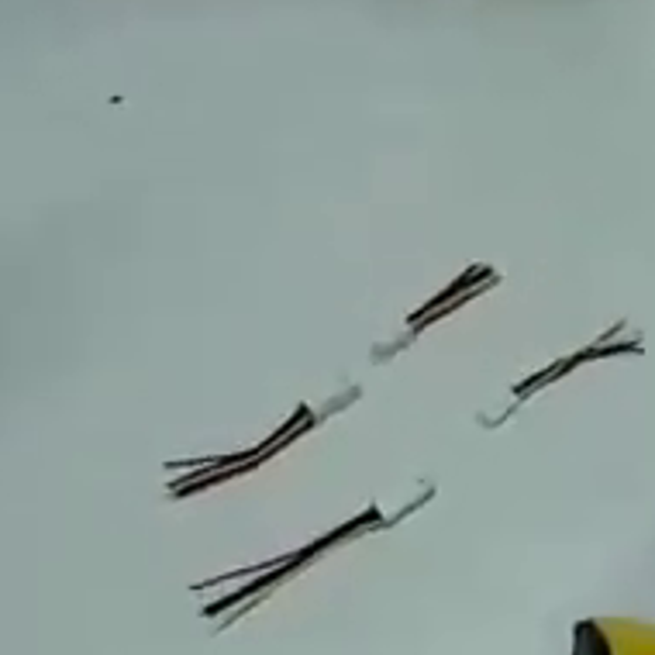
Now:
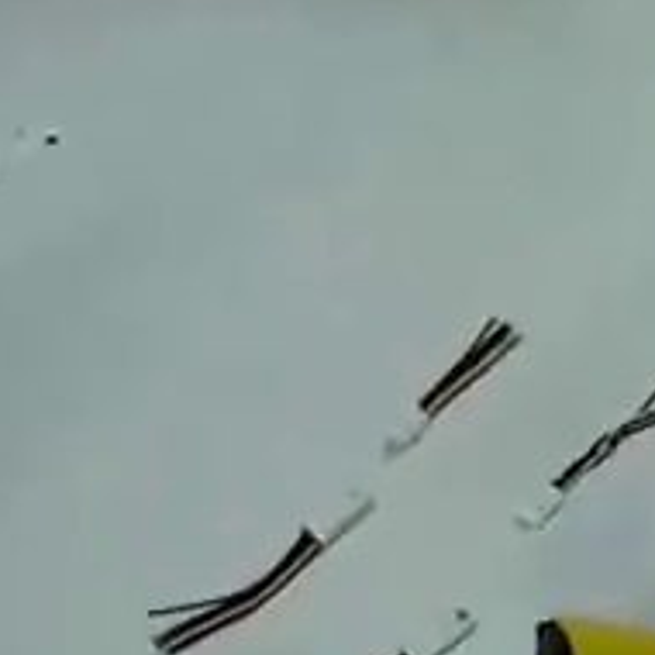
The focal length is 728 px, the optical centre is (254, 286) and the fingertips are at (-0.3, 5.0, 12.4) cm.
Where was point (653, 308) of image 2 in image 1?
[618, 266]
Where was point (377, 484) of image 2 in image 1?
[364, 377]
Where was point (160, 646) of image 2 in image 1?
[172, 489]
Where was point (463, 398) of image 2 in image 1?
[446, 319]
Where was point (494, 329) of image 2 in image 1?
[478, 270]
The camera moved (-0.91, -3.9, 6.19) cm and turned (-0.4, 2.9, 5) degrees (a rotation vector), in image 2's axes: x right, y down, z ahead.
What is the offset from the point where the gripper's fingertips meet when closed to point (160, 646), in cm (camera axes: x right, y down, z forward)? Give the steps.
Same point in image 1: (172, 489)
Lens distortion: too large to triangulate
Depth by eye: about 22.9 cm
Right of the camera: about -3.3 cm
Down from the camera: about 12.5 cm
From the fingertips = (right, down, depth) - fingertips = (-3.3, 12.5, 22.9) - (-0.3, 5.0, 12.4) = (-3.0, 7.5, 10.5) cm
If I closed now, would that point be between the fingertips? no
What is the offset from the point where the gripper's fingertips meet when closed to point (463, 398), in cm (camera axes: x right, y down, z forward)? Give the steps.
Same point in image 1: (446, 319)
Lens distortion: small
Without the rotation = (446, 319) rotated by (0.4, -2.9, -5) degrees = (409, 298)
Parallax in y = 298 - 398 = -100 px
Pixels from centre = 298 - 286 = 12 px
Depth = (focal length * move down - pixels from centre * move ahead) / parallax = (728 * (-3.9) - 12 * 6.19) / (-100) = (-2839.2 - 74.28) / (-100) = -2913.48 / (-100) = 29.1 cm
Right of the camera: about 8.7 cm
Down from the camera: about 4.6 cm
From the fingertips = (right, down, depth) - fingertips = (8.7, 4.6, 29.1) - (-0.3, 5.0, 12.4) = (9.0, -0.4, 16.7) cm
If I closed now, would that point be between the fingertips? no
